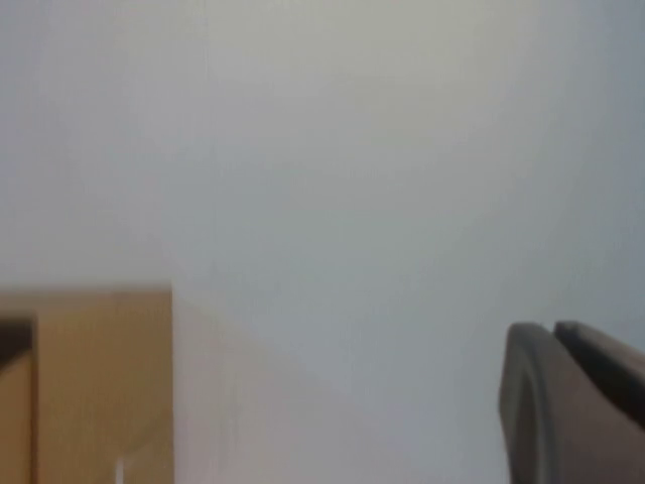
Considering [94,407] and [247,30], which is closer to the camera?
[94,407]

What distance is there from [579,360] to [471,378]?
2.035 ft

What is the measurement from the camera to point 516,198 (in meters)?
0.677

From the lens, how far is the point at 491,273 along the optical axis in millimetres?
682

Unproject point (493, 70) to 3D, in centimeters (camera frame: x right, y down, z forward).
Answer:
(19.4, -19.4, 66.4)

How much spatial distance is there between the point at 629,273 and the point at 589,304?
0.184 feet

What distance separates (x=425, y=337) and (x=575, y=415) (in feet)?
2.020

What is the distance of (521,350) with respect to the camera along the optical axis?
107mm

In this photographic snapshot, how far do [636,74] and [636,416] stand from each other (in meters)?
0.691

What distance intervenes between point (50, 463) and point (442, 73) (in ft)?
1.722

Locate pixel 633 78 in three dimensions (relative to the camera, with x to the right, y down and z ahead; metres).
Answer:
(0.348, -0.186, 0.669)

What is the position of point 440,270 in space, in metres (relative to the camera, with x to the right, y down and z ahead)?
(0.141, 0.024, 0.680)

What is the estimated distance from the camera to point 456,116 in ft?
2.187

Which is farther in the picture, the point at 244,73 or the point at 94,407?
the point at 244,73

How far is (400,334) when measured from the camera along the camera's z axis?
68.3 centimetres

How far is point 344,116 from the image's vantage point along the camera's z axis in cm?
66.2

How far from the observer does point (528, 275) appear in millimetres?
684

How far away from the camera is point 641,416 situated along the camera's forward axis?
0.087 m

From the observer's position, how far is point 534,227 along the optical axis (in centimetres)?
68.0

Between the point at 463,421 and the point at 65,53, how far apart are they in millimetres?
593

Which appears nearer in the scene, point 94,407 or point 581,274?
point 94,407
